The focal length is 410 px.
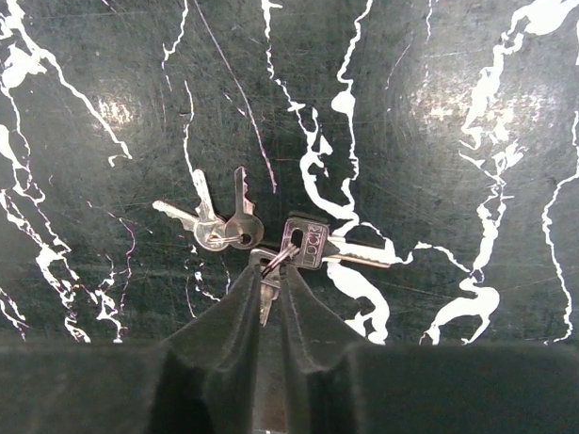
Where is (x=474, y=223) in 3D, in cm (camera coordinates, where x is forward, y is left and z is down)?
(14.1, -6.3, 0.2)

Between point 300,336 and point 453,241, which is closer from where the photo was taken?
point 300,336

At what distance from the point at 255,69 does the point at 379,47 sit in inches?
1.48

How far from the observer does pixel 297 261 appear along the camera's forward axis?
0.513 ft

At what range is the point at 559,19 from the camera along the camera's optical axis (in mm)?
109

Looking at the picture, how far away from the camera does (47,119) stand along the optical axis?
0.481 ft

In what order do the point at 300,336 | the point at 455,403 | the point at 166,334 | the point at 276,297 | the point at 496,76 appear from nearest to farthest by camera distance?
1. the point at 455,403
2. the point at 300,336
3. the point at 496,76
4. the point at 276,297
5. the point at 166,334

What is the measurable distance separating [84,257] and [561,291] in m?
0.191

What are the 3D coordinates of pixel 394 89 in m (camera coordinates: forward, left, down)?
(0.124, -0.031, -0.038)

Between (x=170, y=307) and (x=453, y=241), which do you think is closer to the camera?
(x=453, y=241)

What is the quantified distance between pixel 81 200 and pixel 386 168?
12.0 centimetres

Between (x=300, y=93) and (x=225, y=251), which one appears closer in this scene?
(x=300, y=93)

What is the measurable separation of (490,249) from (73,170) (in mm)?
158

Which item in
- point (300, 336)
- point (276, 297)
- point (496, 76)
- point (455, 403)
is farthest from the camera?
point (276, 297)

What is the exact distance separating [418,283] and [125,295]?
129mm

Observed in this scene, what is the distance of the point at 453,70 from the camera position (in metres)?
0.119

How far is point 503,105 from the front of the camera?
12.1 cm

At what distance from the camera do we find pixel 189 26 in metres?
0.123

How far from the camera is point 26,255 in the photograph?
0.183 metres

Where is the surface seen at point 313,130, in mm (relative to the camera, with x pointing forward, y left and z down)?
(133, -8, -28)

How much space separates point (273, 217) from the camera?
0.152 meters

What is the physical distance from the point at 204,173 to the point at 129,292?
76 millimetres

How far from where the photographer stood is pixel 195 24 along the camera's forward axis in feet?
0.403
